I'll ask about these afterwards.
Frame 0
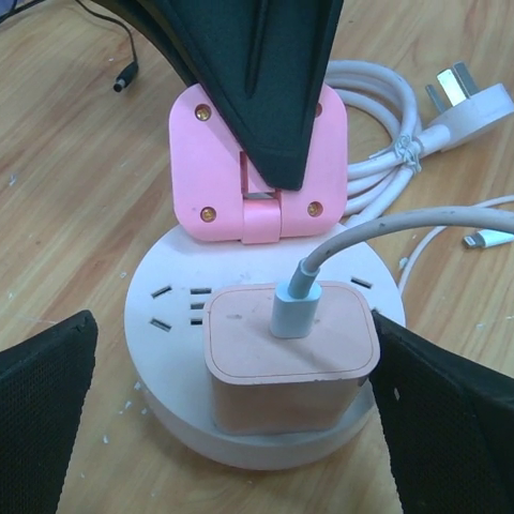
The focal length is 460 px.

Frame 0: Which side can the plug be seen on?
right
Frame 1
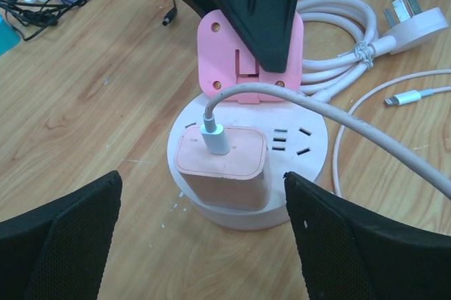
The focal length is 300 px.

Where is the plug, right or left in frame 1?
right
